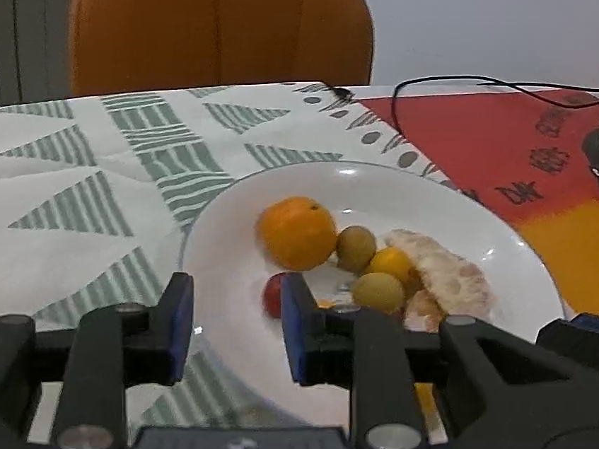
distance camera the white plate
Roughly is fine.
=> roughly 279 millimetres
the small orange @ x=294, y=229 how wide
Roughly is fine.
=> roughly 41 millimetres
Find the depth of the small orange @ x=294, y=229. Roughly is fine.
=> roughly 288 millimetres
